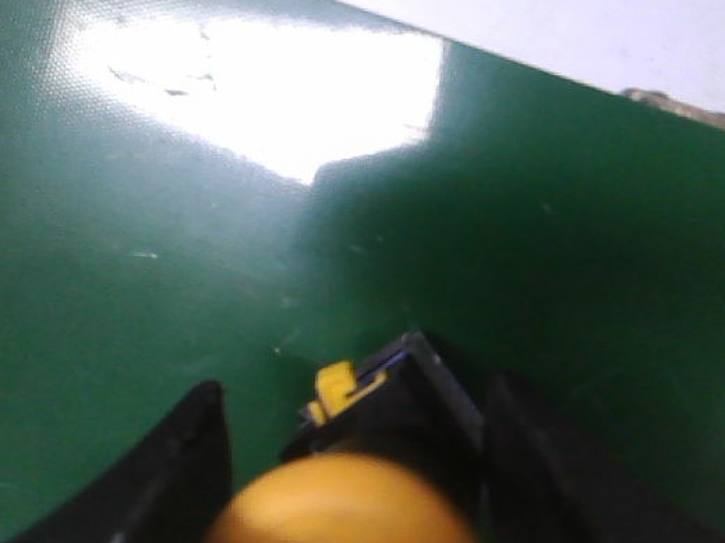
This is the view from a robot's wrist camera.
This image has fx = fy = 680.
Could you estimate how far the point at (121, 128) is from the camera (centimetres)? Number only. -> 15.4
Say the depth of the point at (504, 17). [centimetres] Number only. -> 21.6
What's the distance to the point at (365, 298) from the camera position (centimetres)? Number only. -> 15.6
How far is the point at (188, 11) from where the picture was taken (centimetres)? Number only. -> 15.1
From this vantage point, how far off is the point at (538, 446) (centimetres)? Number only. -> 9.0
